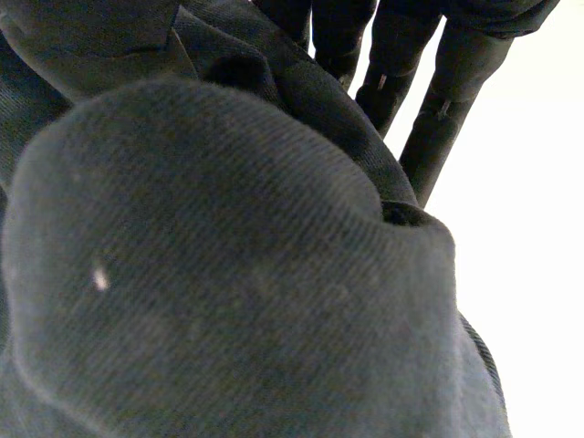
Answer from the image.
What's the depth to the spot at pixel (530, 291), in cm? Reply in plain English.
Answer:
The range from the camera to the spot at pixel (530, 291) is 79.2 cm.
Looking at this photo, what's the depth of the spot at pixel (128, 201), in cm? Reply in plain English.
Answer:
From the viewpoint of this photo, the spot at pixel (128, 201) is 6.1 cm away.
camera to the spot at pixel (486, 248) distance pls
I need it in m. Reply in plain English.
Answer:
The distance from the camera to the spot at pixel (486, 248) is 0.815 m.
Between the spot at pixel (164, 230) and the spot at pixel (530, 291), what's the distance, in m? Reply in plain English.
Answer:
The spot at pixel (164, 230) and the spot at pixel (530, 291) are 0.935 m apart.
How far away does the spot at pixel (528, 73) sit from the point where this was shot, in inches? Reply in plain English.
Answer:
From the lens, the spot at pixel (528, 73) is about 32.0 in away.
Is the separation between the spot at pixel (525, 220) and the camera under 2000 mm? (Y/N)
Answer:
Y
